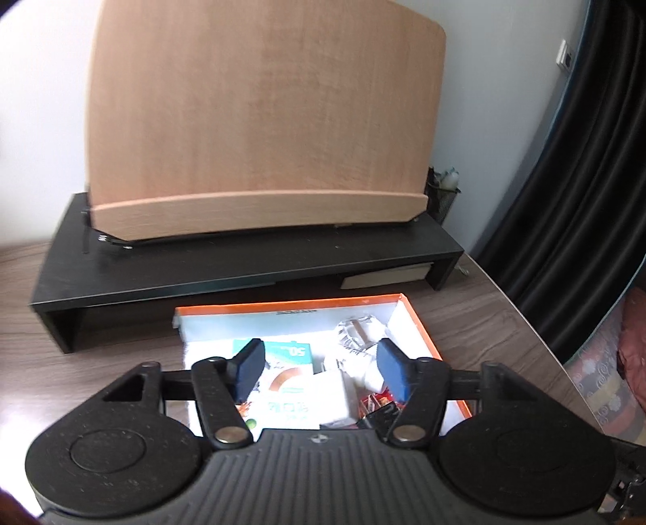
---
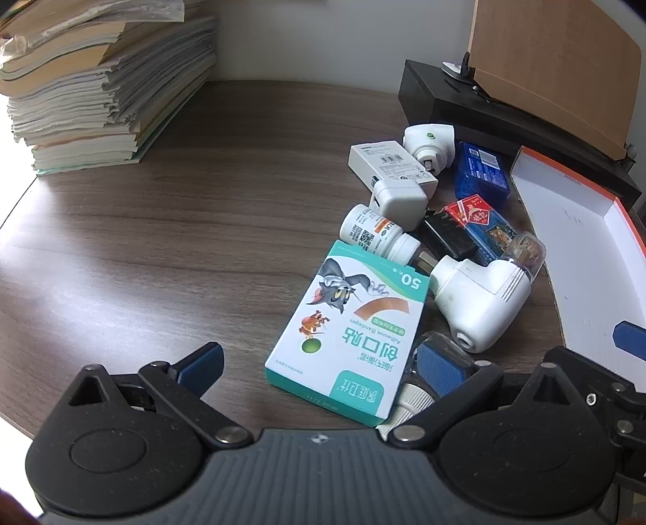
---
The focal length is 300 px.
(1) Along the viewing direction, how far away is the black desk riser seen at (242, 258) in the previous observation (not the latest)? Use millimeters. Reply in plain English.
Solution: Somewhere near 269mm.
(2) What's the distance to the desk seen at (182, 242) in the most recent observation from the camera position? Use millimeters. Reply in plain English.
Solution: It's about 232mm away.
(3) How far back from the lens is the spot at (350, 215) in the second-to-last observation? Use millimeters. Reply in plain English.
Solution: Depth: 333mm.
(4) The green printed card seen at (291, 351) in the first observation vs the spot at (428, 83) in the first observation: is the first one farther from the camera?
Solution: No
